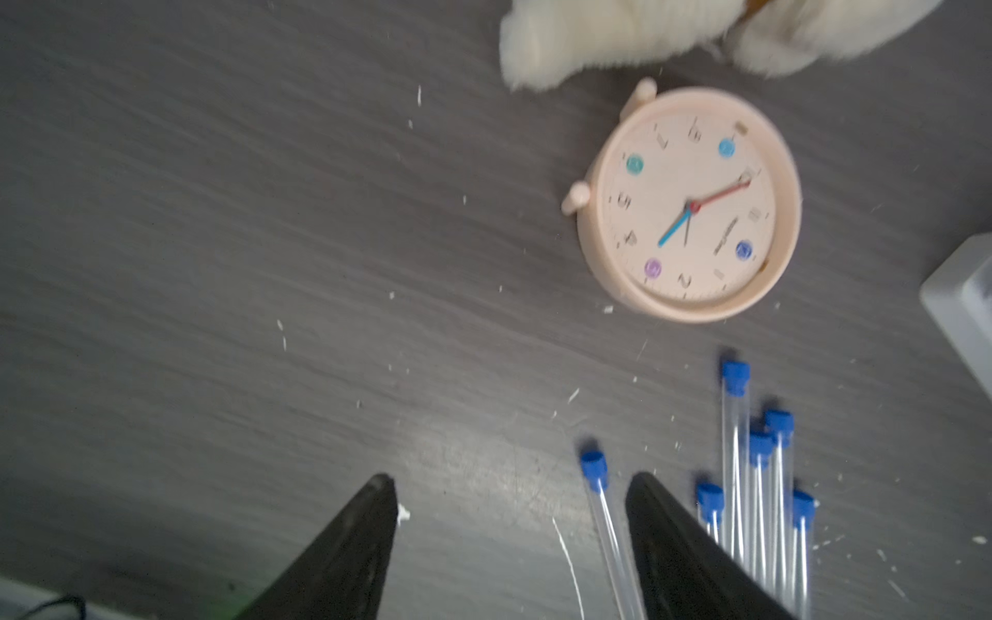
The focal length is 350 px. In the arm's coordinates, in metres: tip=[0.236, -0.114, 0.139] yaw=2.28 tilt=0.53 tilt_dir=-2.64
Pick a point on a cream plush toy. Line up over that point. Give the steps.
Cream plush toy: pixel (559, 37)
Spot straight below the gripper: (478, 401)
Offset right in the picture ≈ 0.039 m
Offset up in the picture ≈ 0.177 m
Picture right, in the arm's axes = (cos(yaw), sin(yaw)) = (cos(2.28), sin(2.28)) = (-0.651, 0.759)
Picture up, in the arm's axes = (-sin(yaw), cos(yaw)) = (-0.759, -0.651)
Move = offset right · picture right + offset up · picture up = 0.039 · (-0.651, 0.759) + 0.177 · (-0.759, -0.651) = (-0.160, -0.086) m
Target = tip + move = (0.236, -0.114) + (-0.160, -0.086) = (0.076, -0.200) m
Distance to move = √((-0.160)² + (-0.086)²) = 0.182 m
Lined up before moving (within 0.02 m)? 0.182 ≥ 0.02, so no
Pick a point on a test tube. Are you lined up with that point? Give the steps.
Test tube: pixel (615, 543)
Spot straight below the gripper: (478, 401)
Offset right in the picture ≈ 0.085 m
Offset up in the picture ≈ -0.086 m
Picture right, in the arm's axes = (cos(yaw), sin(yaw)) = (cos(2.28), sin(2.28)) = (-0.651, 0.759)
Picture up, in the arm's axes = (-sin(yaw), cos(yaw)) = (-0.759, -0.651)
Move = offset right · picture right + offset up · picture up = 0.085 · (-0.651, 0.759) + (-0.086) · (-0.759, -0.651) = (0.010, 0.121) m
Target = tip + move = (0.236, -0.114) + (0.010, 0.121) = (0.246, 0.007) m
Distance to move = √(0.010² + 0.121²) = 0.121 m
Lined up (within 0.02 m)? 0.121 ≥ 0.02, so no
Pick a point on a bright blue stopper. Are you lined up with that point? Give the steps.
Bright blue stopper: pixel (804, 505)
Spot straight below the gripper: (478, 401)
Offset right in the picture ≈ 0.212 m
Offset up in the picture ≈ -0.069 m
Picture right, in the arm's axes = (cos(yaw), sin(yaw)) = (cos(2.28), sin(2.28)) = (-0.651, 0.759)
Picture up, in the arm's axes = (-sin(yaw), cos(yaw)) = (-0.759, -0.651)
Move = offset right · picture right + offset up · picture up = 0.212 · (-0.651, 0.759) + (-0.069) · (-0.759, -0.651) = (-0.086, 0.206) m
Target = tip + move = (0.236, -0.114) + (-0.086, 0.206) = (0.150, 0.092) m
Distance to move = √((-0.086)² + 0.206²) = 0.223 m
Lined up (within 0.02 m)? 0.223 ≥ 0.02, so no
